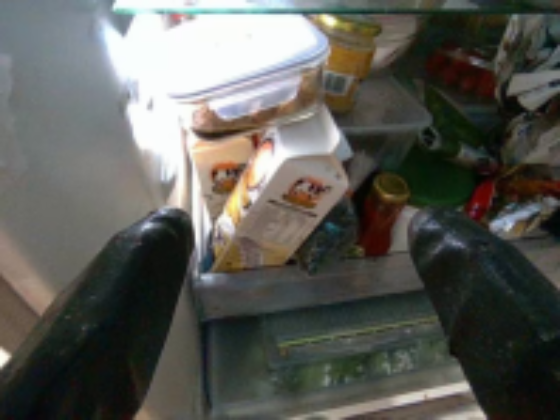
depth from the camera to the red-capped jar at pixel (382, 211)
36cm
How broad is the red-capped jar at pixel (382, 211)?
4cm
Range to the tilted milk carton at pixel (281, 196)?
31cm
